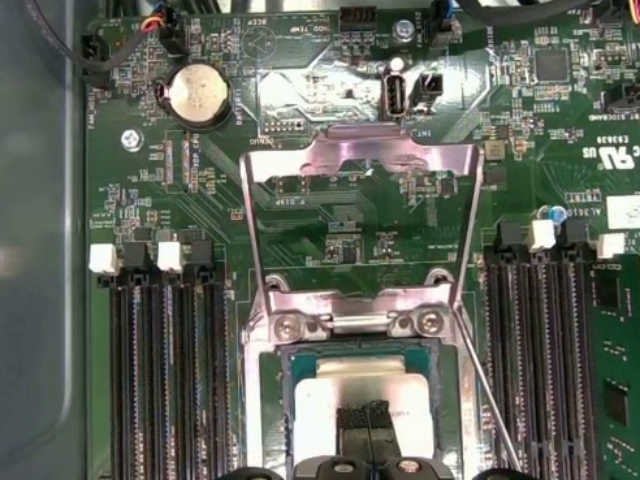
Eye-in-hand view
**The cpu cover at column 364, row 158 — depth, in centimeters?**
Around 17.0 centimeters.

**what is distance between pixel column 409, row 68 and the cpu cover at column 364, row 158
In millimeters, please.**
Around 37 millimeters.

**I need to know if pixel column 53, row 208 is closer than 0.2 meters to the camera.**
Yep.

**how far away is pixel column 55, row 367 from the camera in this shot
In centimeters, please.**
Around 16.1 centimeters.

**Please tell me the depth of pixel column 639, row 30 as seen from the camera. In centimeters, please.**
Around 17.6 centimeters.

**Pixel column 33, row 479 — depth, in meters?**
Around 0.147 meters.

